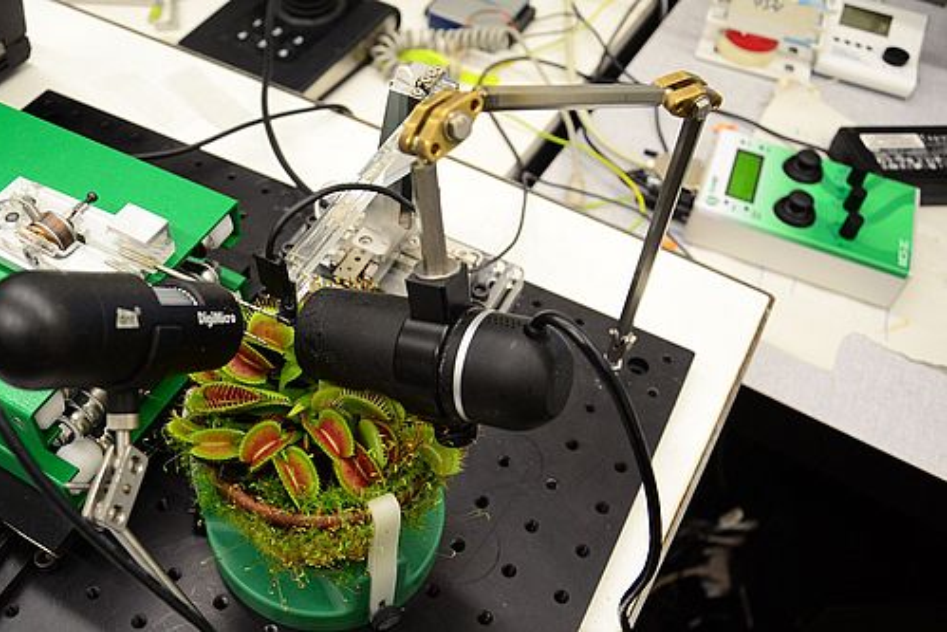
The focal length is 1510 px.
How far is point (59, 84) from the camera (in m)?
0.97
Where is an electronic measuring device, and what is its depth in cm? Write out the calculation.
Position in the image: (807, 217)
Edges: (703, 183), (911, 253)
Apparent size = sqrt((911 - 703)^2 + (253 - 183)^2) = 219 px
True size ≈ 13.2 cm
Distance from the camera = focal length * true size / apparent size = 1510 * 13.2 / 219 = 91.0 cm
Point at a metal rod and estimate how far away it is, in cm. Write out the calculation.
Position in the image: (657, 230)
Edges: (612, 365), (701, 99)
Apparent size = sqrt((701 - 612)^2 + (365 - 99)^2) = 280 px
True size ≈ 12.9 cm
Distance from the camera = focal length * true size / apparent size = 1510 * 12.9 / 280 = 69.6 cm
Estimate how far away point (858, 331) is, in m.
0.89
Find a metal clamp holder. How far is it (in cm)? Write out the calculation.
Position in the image: (124, 492)
Edges: (112, 393), (188, 606)
Apparent size = sqrt((188 - 112)^2 + (606 - 393)^2) = 226 px
True size ≈ 9.5 cm
Distance from the camera = focal length * true size / apparent size = 1510 * 9.5 / 226 = 63.5 cm
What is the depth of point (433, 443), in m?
0.68
